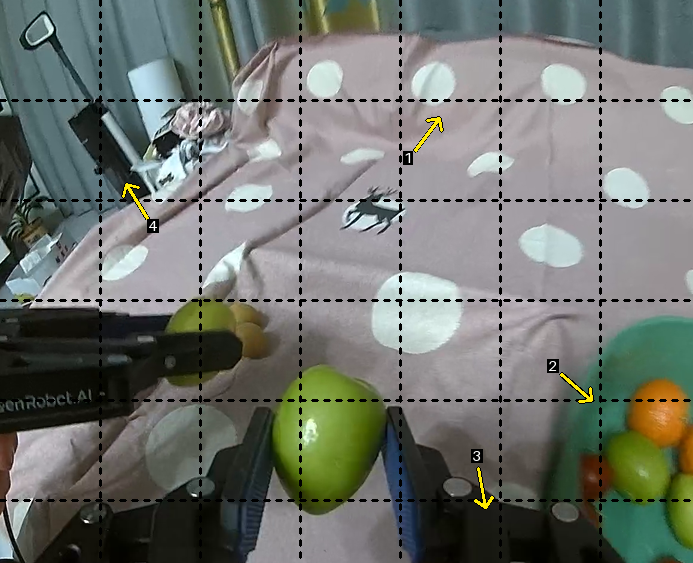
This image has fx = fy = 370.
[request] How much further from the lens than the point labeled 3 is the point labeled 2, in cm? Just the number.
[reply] 9.2
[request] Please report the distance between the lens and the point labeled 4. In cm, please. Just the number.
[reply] 126.2
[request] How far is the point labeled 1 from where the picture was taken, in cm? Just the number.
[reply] 51.8
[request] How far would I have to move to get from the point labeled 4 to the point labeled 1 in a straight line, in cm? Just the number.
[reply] 127.5
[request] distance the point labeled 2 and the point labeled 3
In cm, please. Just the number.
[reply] 13.7
